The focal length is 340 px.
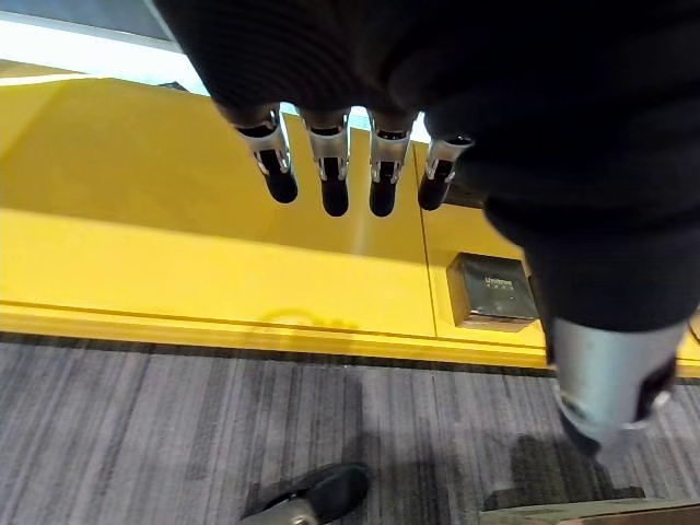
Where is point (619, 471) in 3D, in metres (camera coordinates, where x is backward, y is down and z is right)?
(-0.648, 0.363, 0.501)

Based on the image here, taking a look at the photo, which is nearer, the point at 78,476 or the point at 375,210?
the point at 375,210

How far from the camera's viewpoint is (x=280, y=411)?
570 mm

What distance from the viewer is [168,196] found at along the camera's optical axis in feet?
1.615

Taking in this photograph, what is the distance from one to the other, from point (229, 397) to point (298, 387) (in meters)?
0.112

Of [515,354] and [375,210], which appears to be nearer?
[375,210]

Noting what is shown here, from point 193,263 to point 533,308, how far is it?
1.540 ft

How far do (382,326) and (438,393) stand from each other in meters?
0.265

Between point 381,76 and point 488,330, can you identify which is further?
point 488,330

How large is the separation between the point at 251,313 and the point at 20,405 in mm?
386

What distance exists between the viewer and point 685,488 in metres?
0.662

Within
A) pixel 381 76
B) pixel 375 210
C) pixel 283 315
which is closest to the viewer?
pixel 381 76

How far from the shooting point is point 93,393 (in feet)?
1.710

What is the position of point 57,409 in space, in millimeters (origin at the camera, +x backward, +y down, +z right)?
(-499, 188, -440)

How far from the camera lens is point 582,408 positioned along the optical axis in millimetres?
75

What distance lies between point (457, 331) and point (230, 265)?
1.074 ft

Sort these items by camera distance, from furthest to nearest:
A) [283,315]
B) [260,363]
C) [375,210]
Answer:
[260,363] → [283,315] → [375,210]

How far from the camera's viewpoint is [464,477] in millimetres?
584

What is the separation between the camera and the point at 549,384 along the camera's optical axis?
27.90 inches

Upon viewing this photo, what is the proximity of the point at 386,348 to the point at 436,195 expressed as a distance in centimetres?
32.3

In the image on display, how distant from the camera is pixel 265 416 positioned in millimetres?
562

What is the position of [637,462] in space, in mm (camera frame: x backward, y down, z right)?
(-668, 356, 552)

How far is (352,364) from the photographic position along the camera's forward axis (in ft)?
2.081
